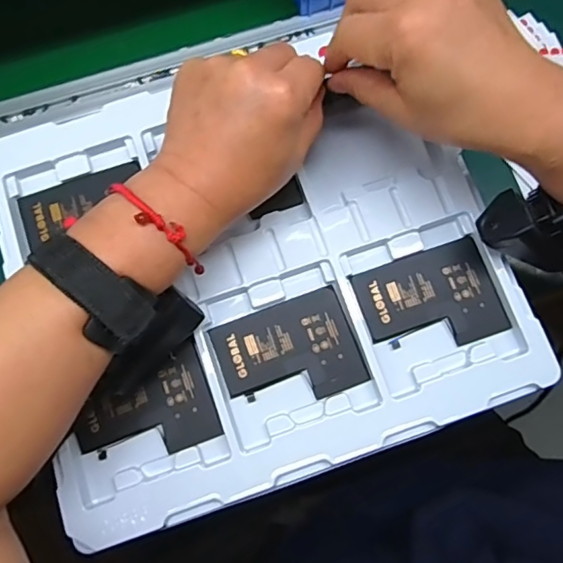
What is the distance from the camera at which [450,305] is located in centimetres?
35.0

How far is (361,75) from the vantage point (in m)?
0.31

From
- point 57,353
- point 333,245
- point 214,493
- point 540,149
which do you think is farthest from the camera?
point 333,245

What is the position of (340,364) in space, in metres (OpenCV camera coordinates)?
(0.039, 0.055, 0.343)

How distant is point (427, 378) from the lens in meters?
0.34

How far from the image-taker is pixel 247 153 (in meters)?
0.28

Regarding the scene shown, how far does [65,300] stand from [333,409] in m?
0.18

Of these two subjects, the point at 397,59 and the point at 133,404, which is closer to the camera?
the point at 397,59

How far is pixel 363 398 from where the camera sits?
1.110 ft

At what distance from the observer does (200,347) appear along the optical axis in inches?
13.43

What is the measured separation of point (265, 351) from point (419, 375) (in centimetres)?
10.2

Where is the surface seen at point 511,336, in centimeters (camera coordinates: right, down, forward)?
(15.4, 3.7, 34.9)

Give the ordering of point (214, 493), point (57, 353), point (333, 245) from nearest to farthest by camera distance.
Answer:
point (57, 353), point (214, 493), point (333, 245)

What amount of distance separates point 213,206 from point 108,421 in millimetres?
160

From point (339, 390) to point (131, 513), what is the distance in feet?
0.48

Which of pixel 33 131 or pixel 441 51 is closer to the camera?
pixel 441 51

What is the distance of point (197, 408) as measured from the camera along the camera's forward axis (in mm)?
338

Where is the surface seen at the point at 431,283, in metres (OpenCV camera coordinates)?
(0.101, 0.002, 0.353)

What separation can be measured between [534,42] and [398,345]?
14.89 inches

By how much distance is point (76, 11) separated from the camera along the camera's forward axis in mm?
612

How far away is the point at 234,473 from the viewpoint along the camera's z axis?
320 millimetres

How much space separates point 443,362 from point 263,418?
0.407 ft

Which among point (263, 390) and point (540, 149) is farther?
point (263, 390)
